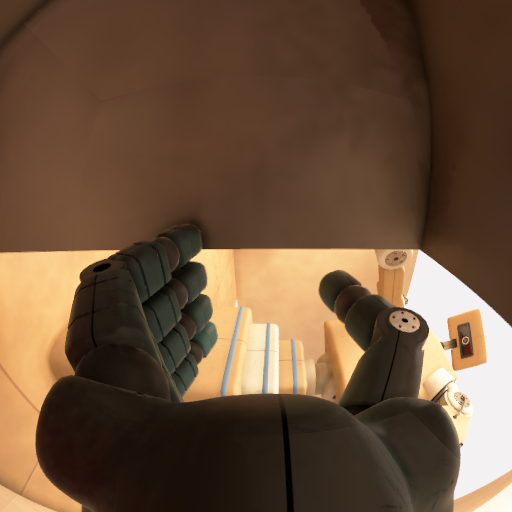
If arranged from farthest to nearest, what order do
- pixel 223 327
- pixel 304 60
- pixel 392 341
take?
1. pixel 223 327
2. pixel 304 60
3. pixel 392 341

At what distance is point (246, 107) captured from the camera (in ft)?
0.42

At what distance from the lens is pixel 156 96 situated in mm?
127

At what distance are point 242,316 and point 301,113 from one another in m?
0.58

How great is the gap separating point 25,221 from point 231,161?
0.870 ft

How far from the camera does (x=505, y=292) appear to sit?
66mm

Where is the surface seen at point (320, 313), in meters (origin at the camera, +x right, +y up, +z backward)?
(0.973, -0.868, -3.290)

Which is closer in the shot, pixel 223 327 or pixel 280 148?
pixel 280 148

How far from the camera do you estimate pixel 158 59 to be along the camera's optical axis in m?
0.11

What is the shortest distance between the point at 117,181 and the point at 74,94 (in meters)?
0.10

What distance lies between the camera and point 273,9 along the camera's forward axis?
0.10 metres

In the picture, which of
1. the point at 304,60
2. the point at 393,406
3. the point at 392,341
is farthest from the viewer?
the point at 304,60

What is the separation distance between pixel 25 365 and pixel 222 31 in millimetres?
667

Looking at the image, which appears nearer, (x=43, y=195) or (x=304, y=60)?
(x=304, y=60)

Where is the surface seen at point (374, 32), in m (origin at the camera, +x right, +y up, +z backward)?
(0.087, 0.164, -0.094)

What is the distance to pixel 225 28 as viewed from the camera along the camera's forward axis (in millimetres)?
104

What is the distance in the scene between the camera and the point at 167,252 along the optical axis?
4.86 inches

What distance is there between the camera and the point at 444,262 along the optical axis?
0.404 ft

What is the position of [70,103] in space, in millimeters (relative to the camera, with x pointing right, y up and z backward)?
(-168, 138, -125)

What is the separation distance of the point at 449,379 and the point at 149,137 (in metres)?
0.72

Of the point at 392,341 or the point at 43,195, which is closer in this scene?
the point at 392,341

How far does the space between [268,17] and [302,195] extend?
139mm

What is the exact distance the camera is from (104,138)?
0.457 ft
